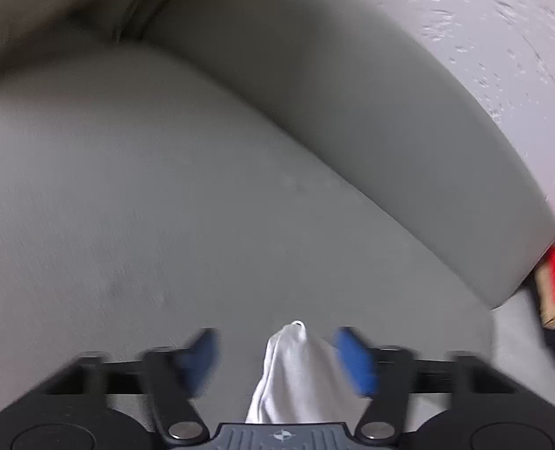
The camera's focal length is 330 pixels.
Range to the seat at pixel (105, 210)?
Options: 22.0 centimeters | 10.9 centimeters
22.0 centimeters

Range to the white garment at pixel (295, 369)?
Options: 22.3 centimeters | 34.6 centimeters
22.3 centimeters

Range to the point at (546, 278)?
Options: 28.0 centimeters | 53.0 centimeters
53.0 centimeters

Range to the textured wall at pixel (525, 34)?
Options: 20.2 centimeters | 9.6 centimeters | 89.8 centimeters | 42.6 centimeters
42.6 centimeters

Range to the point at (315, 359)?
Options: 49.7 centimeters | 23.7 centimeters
23.7 centimeters

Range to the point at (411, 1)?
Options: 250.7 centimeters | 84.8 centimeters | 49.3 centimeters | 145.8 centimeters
49.3 centimeters

